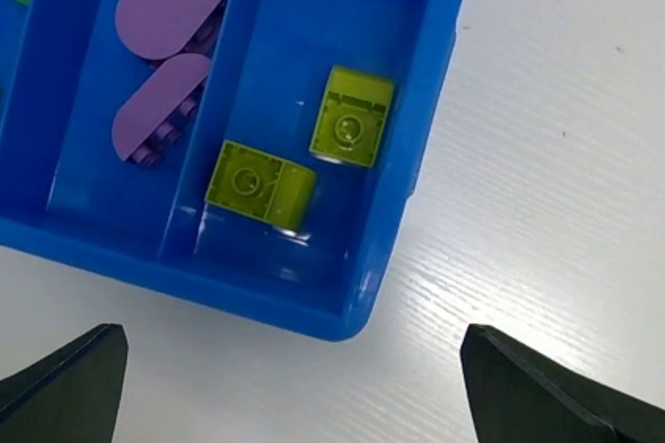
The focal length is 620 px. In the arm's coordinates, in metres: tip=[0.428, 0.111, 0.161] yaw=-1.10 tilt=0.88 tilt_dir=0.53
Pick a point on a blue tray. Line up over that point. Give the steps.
Blue tray: pixel (450, 7)
Going straight down, the gripper lands at: (309, 309)
Gap right in the image ≈ 0.054 m
Gap up in the image ≈ 0.116 m
Image right, in the arm's axes = (cos(yaw), sin(yaw)) = (cos(-1.10), sin(-1.10)) = (0.454, -0.891)
Image up, in the arm's axes = (-sin(yaw), cos(yaw)) = (0.891, 0.454)
Move = gap right × image right + gap up × image up = 0.054 × (0.454, -0.891) + 0.116 × (0.891, 0.454) = (0.128, 0.005) m
New position = tip + move = (0.428, 0.111) + (0.128, 0.005) = (0.556, 0.116) m
Distance to move = √(0.128² + 0.005²) = 0.128 m
Lined up to begin with (within 0.02 m)? 0.128 ≥ 0.02, so no
